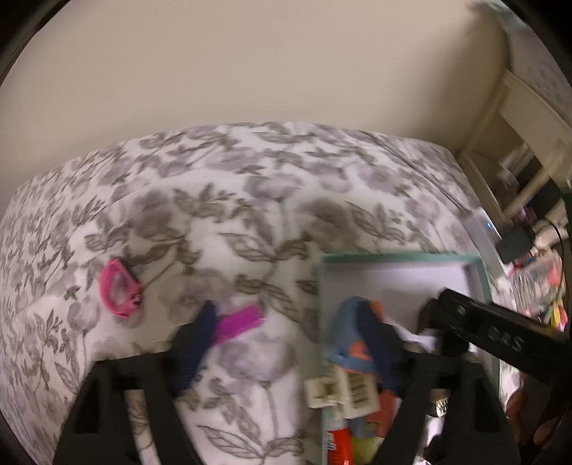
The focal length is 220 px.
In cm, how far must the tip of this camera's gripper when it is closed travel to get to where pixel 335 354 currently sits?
5.5

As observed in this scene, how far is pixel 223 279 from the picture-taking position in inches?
8.05

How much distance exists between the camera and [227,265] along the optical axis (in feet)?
0.692

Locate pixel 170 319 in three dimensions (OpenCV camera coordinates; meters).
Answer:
(-0.109, 0.071, 0.181)

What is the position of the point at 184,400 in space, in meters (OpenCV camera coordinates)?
(-0.090, 0.140, 0.147)

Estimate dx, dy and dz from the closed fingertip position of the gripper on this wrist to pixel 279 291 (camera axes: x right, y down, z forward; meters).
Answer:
(-0.005, 0.008, 0.072)

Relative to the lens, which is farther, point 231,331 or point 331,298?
point 331,298

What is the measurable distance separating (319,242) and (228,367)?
0.153m

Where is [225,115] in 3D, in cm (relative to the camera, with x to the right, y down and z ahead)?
(-10.2, -22.2, 31.7)

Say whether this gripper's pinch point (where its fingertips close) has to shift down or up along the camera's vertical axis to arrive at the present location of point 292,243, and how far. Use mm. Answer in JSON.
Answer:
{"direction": "up", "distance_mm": 38}

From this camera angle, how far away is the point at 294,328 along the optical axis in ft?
0.617

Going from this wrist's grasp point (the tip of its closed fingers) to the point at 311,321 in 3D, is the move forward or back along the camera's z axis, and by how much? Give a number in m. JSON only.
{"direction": "forward", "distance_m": 0.061}

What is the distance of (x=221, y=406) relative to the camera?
0.149 metres

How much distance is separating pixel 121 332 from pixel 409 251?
0.333m

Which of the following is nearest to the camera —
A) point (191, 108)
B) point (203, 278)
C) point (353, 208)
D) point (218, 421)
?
point (218, 421)

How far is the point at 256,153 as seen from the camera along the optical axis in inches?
11.25

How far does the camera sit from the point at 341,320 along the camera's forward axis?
16.5cm

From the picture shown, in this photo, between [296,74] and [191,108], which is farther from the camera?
[191,108]

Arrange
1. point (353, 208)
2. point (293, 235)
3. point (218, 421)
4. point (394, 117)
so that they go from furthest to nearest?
point (394, 117)
point (353, 208)
point (293, 235)
point (218, 421)

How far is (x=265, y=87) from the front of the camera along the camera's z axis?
285 mm

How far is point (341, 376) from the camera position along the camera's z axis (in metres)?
0.124

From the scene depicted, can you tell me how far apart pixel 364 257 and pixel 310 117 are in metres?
0.274

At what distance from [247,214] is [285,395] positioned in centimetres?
18.7

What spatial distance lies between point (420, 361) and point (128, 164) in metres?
0.413

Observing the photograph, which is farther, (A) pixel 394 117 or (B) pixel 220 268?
(A) pixel 394 117

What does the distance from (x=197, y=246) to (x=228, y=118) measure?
243 mm

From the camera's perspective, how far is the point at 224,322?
177 mm
